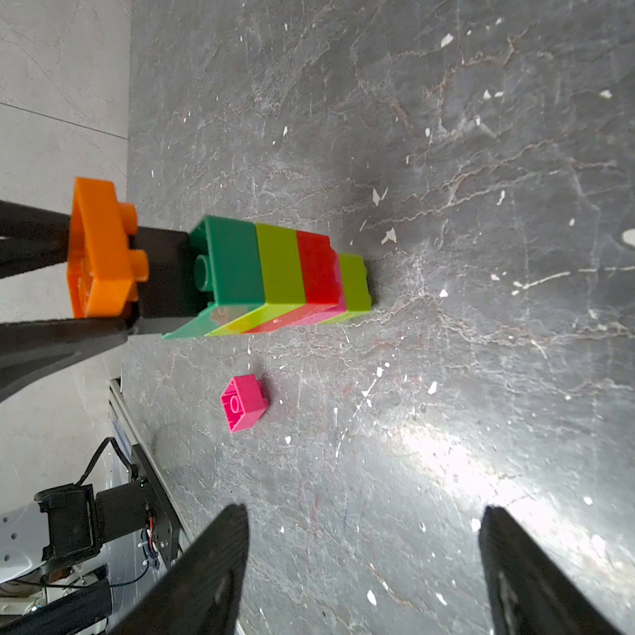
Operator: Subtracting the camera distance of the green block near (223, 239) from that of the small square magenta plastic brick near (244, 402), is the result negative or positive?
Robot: Positive.
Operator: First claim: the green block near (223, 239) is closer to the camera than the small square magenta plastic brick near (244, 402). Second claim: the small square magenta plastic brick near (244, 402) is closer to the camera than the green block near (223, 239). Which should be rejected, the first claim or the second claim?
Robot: The second claim.
